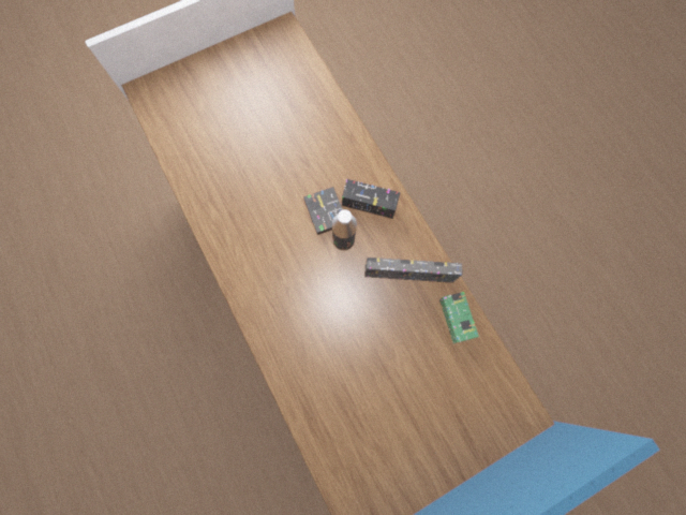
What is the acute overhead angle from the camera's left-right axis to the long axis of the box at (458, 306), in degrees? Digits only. 76
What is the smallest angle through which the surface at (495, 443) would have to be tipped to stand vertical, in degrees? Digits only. 90
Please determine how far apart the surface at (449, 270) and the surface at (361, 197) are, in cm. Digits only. 30
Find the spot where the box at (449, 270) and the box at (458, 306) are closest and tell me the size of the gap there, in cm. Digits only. 3
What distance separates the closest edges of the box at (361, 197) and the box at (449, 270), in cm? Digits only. 14
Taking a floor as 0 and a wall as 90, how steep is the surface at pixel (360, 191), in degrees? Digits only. 0
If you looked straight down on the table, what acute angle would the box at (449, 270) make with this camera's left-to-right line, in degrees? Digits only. 4
